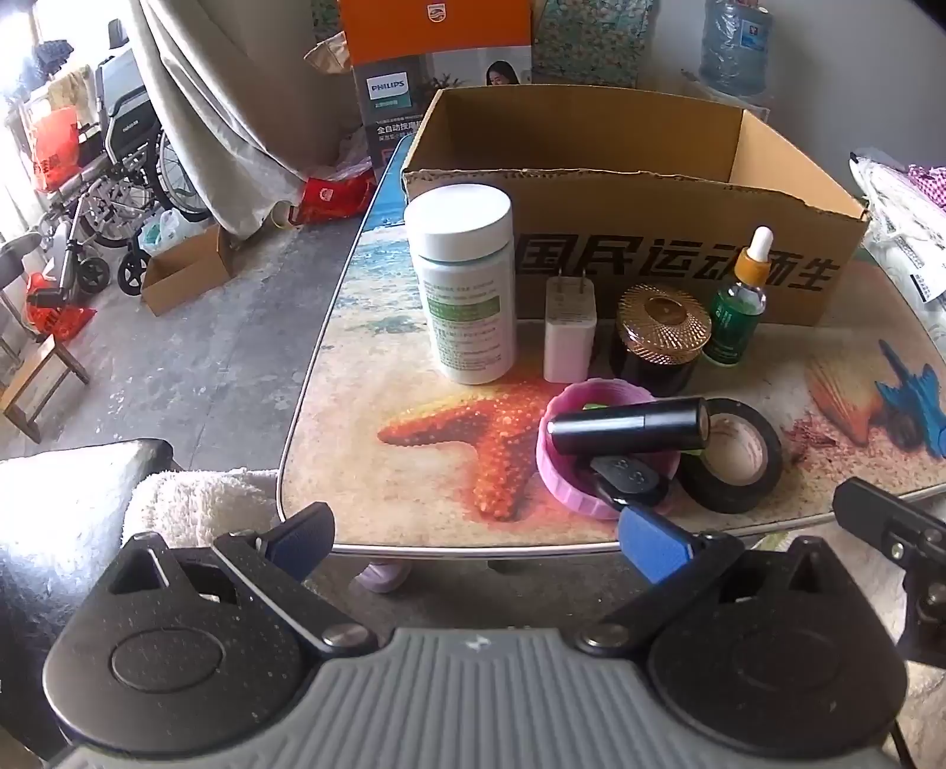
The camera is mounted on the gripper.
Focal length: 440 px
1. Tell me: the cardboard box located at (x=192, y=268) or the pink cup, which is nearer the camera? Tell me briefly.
Looks like the pink cup.
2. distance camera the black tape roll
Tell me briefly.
8.2 in, roughly.
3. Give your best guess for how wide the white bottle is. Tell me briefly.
About 1.9 in across.
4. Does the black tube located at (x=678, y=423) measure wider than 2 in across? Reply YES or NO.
NO
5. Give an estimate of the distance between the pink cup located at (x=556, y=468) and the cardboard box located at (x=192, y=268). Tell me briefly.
Straight line: 53.5 in.
